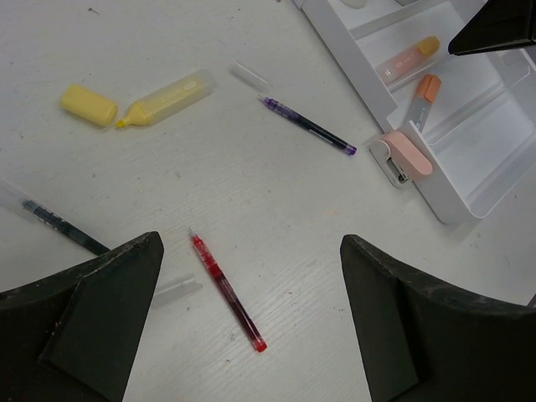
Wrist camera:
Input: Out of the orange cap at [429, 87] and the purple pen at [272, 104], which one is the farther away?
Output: orange cap
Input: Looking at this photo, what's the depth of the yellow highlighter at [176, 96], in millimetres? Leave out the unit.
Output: 309
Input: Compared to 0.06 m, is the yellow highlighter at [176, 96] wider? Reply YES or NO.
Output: NO.
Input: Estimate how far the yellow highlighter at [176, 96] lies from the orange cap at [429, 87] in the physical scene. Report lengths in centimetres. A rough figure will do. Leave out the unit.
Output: 31
